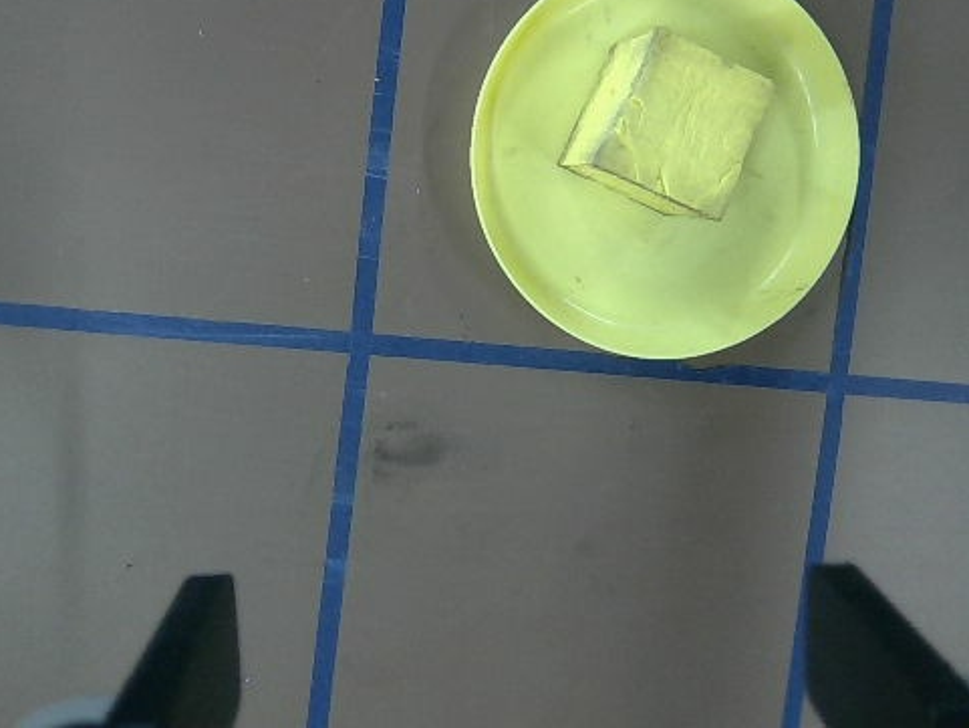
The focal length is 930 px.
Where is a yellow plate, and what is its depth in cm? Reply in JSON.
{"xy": [637, 283], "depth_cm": 43.7}
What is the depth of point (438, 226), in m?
0.427
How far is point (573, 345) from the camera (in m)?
0.440
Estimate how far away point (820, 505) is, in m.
0.464
